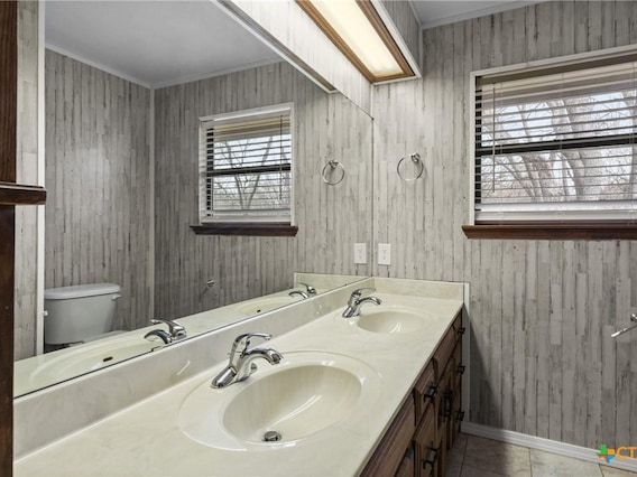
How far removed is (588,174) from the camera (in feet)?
6.41

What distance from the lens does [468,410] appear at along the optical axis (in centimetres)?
225

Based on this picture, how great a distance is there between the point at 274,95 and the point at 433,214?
122 cm

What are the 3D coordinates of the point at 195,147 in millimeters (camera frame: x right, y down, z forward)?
(-362, -270, 1162)

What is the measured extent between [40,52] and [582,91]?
2.29m

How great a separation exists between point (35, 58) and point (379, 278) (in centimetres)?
203

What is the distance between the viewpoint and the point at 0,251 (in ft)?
1.19

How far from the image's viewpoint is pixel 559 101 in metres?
2.02

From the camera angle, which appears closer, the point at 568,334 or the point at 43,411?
the point at 43,411

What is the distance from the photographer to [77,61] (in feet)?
2.72

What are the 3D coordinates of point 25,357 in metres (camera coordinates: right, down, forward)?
(-0.55, 0.23, 0.76)

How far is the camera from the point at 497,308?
2170 mm

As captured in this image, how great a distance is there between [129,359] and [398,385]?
69 centimetres

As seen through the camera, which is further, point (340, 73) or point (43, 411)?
point (340, 73)

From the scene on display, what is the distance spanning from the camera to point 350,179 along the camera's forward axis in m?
2.19

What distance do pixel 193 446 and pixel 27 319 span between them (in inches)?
15.6

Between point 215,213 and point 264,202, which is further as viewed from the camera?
point 264,202

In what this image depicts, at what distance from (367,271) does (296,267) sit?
0.79 m

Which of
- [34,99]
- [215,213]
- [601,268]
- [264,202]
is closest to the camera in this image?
[34,99]

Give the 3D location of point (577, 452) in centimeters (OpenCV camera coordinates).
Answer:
(136, 113, 200)

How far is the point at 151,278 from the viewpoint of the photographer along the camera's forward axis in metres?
1.04

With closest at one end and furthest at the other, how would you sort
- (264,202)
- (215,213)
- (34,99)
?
(34,99), (215,213), (264,202)

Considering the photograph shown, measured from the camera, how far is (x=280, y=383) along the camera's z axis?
118cm
